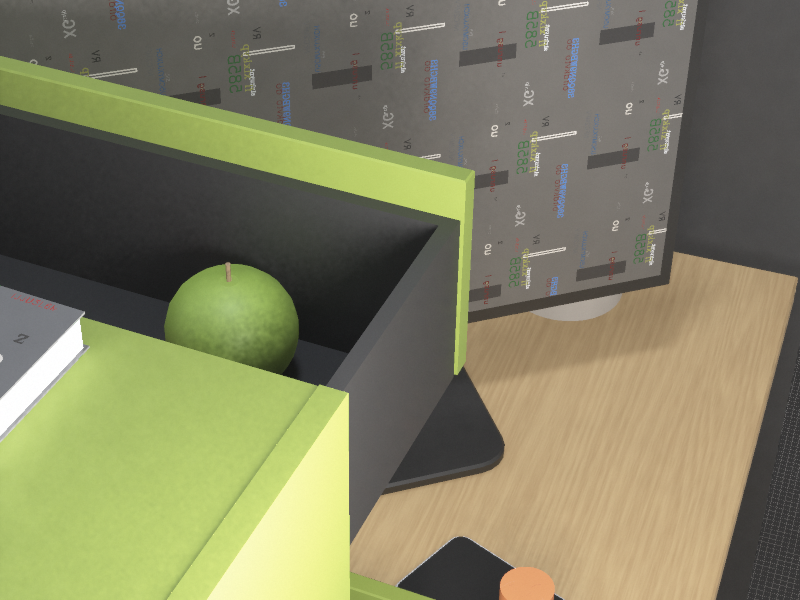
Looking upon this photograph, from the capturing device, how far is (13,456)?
2.015 feet

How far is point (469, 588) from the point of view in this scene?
1.11m

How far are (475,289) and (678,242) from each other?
382 millimetres

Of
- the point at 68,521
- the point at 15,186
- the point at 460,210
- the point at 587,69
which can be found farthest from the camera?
the point at 587,69

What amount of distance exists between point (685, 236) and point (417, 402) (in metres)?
0.77

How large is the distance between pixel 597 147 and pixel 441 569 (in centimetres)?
31.3

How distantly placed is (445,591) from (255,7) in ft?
1.32

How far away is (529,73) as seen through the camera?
1.11 metres

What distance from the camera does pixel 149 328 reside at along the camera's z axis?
2.905ft

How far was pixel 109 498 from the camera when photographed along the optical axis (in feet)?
1.96

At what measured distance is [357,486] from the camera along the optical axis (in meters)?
0.76

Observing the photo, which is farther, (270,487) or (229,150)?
(229,150)

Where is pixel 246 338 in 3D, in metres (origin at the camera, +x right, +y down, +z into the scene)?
(-0.074, 0.019, 0.805)

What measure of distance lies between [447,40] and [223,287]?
330 mm

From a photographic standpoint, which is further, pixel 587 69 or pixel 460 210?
pixel 587 69

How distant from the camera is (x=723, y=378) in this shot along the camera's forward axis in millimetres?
1302

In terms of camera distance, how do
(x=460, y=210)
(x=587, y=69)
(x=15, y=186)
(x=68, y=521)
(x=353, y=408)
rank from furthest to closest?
(x=587, y=69), (x=15, y=186), (x=460, y=210), (x=353, y=408), (x=68, y=521)

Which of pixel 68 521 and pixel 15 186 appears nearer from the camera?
pixel 68 521

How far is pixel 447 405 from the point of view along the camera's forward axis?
1258mm

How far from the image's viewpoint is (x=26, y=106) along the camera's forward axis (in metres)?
0.87

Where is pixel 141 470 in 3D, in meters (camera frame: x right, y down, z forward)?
(-0.095, 0.062, 0.609)

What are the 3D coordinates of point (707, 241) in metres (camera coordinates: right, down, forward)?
(0.281, -0.054, 1.522)
